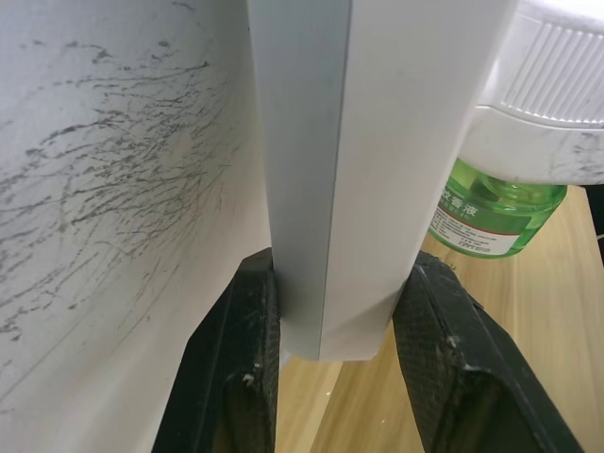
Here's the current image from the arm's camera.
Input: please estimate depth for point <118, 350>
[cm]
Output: 9.4
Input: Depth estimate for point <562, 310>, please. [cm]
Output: 35.2
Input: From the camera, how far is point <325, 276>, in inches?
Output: 2.9
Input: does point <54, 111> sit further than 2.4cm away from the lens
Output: Yes
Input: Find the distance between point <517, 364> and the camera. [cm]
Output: 6.0
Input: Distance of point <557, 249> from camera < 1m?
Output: Yes
